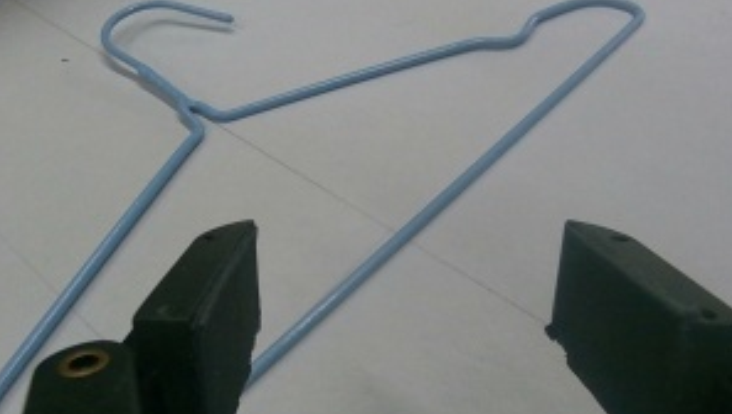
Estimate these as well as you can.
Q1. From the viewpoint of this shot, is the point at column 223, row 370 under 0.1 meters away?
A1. Yes

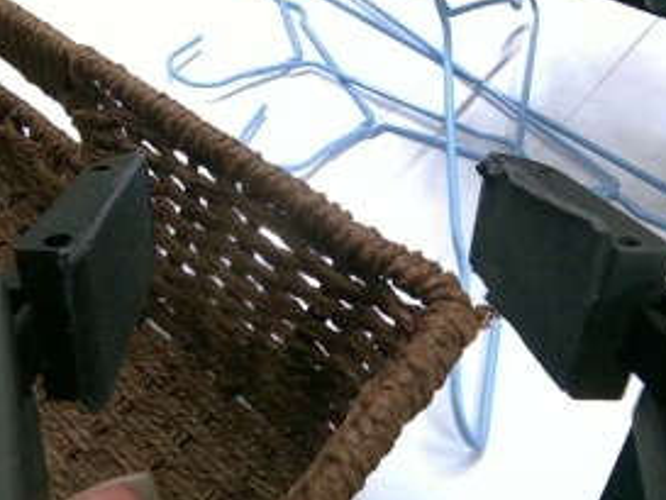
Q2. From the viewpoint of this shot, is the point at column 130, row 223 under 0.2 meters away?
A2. Yes

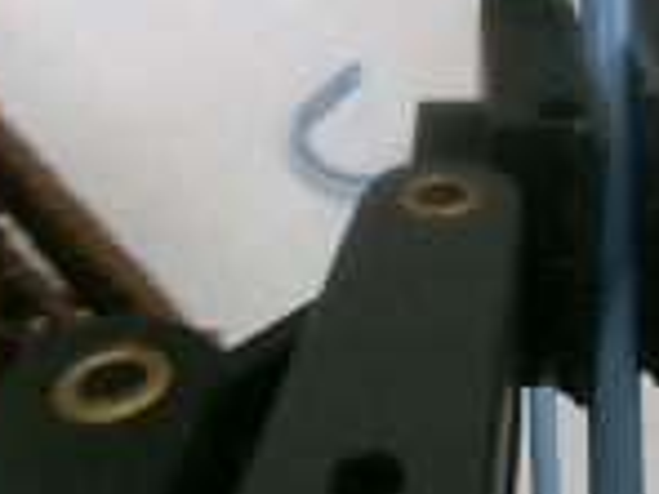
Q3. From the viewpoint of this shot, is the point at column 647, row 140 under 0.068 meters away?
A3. No

